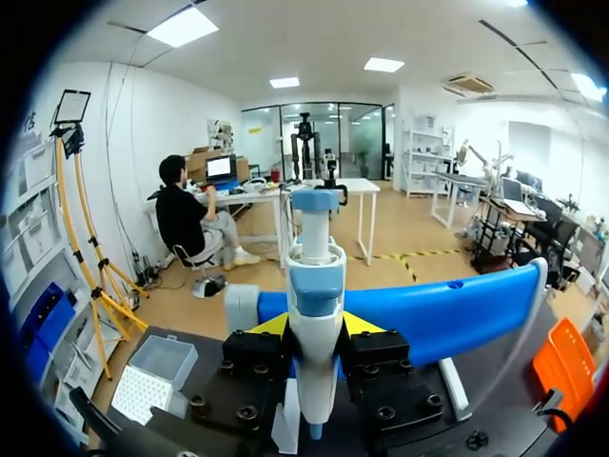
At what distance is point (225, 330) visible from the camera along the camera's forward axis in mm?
1247

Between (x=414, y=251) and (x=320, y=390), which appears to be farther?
(x=414, y=251)

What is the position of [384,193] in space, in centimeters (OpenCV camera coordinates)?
(152.8, -96.6, 412.9)

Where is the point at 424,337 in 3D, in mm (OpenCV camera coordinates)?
(77, 69, 113)

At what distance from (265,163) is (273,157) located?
296 millimetres

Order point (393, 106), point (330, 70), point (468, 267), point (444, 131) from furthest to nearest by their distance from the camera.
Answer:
point (393, 106), point (444, 131), point (330, 70), point (468, 267)

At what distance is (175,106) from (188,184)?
1.73 m

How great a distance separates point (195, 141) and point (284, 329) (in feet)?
12.51

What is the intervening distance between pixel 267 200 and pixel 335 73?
3.48m

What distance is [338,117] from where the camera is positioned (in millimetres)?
4745

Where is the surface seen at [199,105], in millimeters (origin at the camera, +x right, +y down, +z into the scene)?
(-2100, -2434, 2652)

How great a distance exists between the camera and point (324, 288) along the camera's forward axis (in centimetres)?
8.4

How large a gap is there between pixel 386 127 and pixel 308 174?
11.772 ft

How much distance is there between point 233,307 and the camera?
10.7cm

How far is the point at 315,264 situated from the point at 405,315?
0.07 metres

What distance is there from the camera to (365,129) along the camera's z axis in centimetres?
490.4

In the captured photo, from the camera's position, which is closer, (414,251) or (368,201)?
(414,251)

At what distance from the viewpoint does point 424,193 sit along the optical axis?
399.6 cm

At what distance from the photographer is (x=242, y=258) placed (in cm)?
185.0

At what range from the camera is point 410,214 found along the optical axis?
3.02 m

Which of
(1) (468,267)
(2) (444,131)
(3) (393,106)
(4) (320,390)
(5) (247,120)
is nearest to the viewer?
(4) (320,390)

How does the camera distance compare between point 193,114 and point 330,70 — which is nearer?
point 193,114

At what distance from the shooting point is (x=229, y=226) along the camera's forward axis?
166.8 cm
